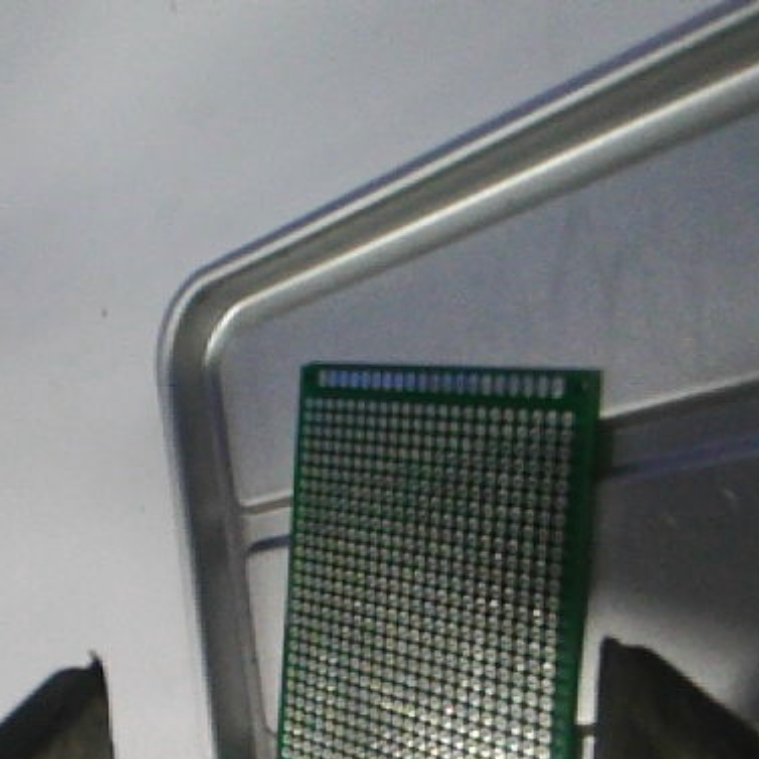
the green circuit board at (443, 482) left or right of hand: right
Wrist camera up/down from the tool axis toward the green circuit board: up
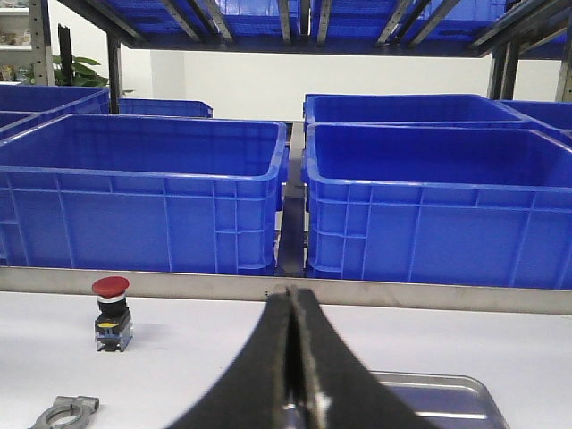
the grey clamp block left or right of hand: left
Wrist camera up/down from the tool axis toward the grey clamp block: down
